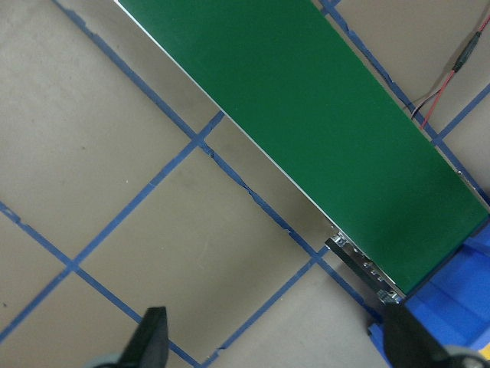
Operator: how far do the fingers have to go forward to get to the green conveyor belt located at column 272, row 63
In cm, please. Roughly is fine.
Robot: Approx. 25 cm.
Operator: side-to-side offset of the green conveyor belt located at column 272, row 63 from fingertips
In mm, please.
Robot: Right by 16 mm.
